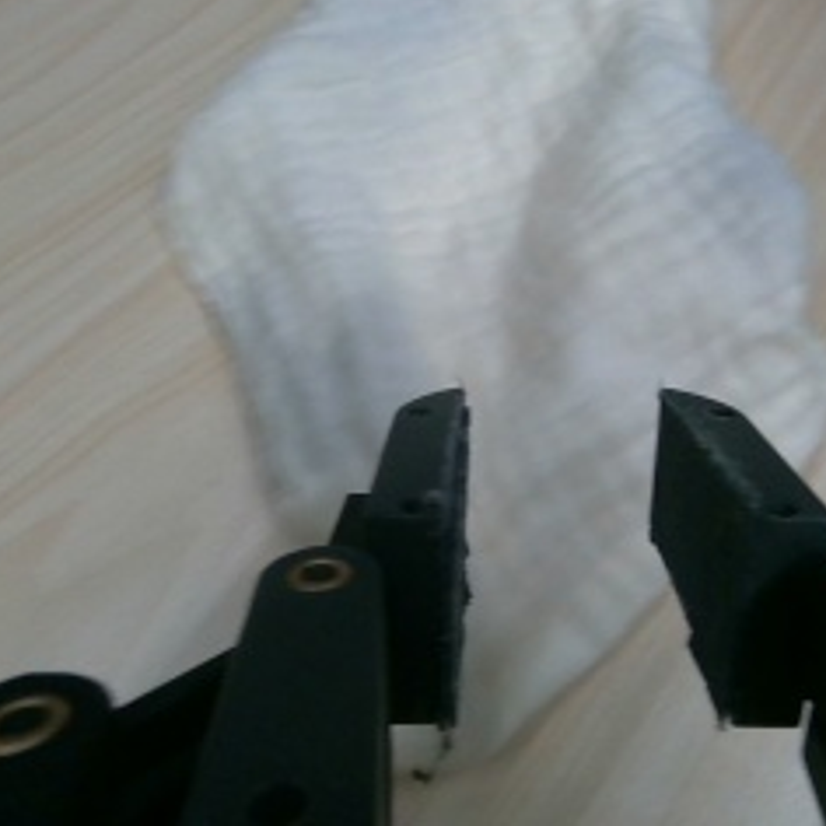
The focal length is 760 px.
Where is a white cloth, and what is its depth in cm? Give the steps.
Location: (484, 204)
Opposite edges: (250, 423), (802, 231)
Apparent size = √((802 - 250)² + (423 - 231)²) = 584 px
Actual size ≈ 14.3 cm
Depth = focal length · actual size / apparent size = 760 · 14.3 / 584 = 18.6 cm
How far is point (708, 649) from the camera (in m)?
0.084
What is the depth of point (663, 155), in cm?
20.5
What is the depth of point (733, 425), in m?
0.093
